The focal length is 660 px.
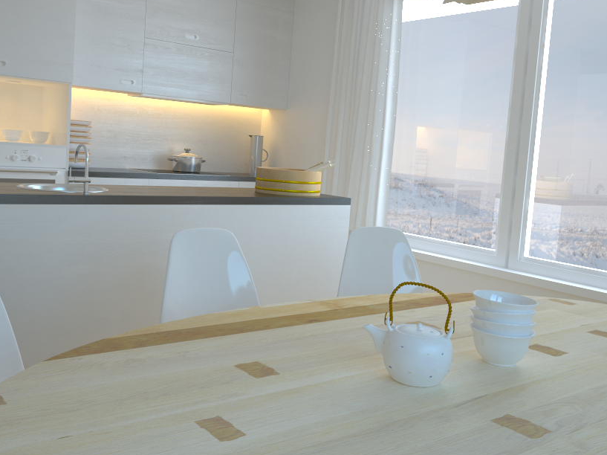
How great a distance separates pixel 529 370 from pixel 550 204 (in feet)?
8.75

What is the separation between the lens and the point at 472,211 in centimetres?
444

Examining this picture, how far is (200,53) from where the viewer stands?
5.22 m

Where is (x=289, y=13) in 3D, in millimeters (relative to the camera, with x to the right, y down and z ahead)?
(-124, -1878, 5714)

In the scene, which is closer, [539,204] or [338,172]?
[539,204]

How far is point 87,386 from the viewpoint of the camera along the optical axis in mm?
1258

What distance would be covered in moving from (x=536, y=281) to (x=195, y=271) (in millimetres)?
2392

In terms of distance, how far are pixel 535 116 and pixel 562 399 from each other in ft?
9.82

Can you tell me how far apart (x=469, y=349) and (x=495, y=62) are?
9.95 ft

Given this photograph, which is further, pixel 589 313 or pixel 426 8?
pixel 426 8

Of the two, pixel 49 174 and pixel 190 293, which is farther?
pixel 49 174

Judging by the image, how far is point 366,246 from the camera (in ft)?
9.12

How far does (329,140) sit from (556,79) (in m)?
1.90

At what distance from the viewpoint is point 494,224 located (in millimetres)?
4312

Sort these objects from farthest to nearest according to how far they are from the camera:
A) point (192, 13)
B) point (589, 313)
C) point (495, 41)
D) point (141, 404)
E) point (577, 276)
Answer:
point (192, 13) → point (495, 41) → point (577, 276) → point (589, 313) → point (141, 404)

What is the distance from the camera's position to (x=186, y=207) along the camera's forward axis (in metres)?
3.07

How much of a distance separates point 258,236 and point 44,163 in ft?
6.26

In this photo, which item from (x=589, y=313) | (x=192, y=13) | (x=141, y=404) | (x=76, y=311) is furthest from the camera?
(x=192, y=13)

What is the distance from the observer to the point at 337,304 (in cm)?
208

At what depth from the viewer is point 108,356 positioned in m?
1.43

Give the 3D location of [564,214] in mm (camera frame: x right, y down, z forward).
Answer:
(1548, -79, 3936)

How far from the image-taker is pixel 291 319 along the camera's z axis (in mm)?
1861

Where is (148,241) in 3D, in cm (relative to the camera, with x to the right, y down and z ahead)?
(-70, 6, 297)
